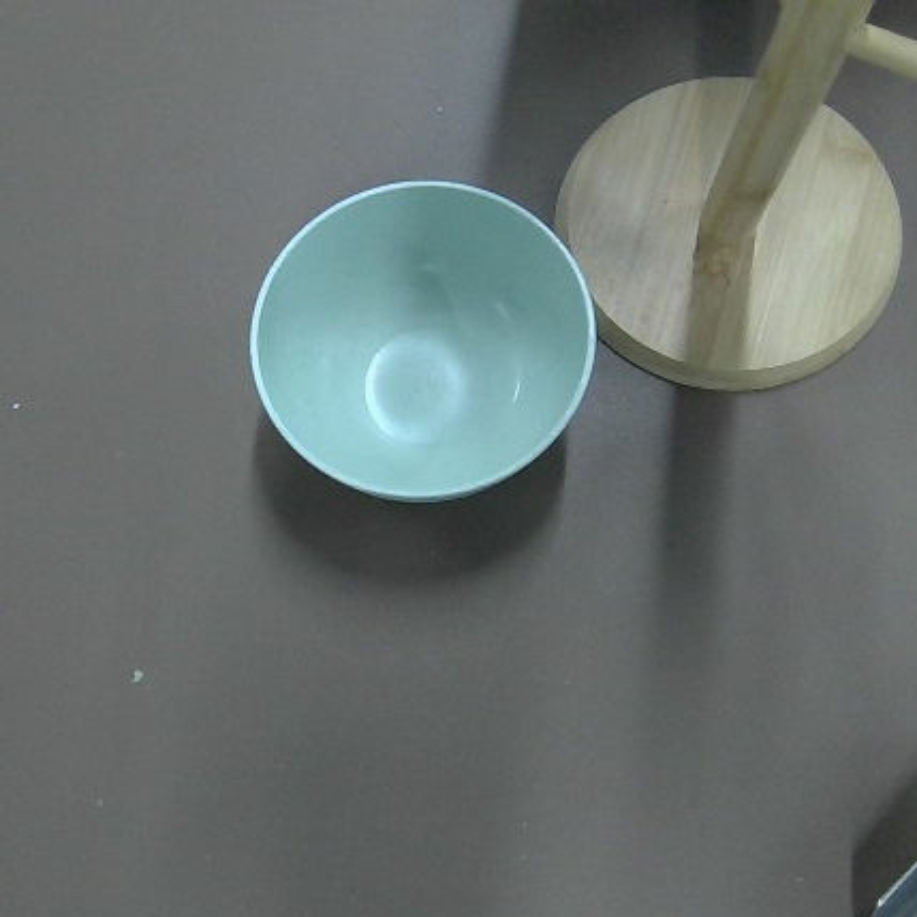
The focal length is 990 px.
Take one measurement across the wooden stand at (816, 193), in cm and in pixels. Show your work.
True size ≈ 12.3 cm
Edges: (708, 79), (894, 276)
Size in the image = √((894 - 708)² + (276 - 79)²) = 271 px
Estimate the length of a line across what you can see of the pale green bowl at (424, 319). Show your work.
True size ≈ 13.2 cm
Edges: (251, 340), (593, 340)
Size in the image = 593 - 251 = 342 px
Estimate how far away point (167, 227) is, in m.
0.465
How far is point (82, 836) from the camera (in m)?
0.396
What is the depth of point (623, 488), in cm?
41.8
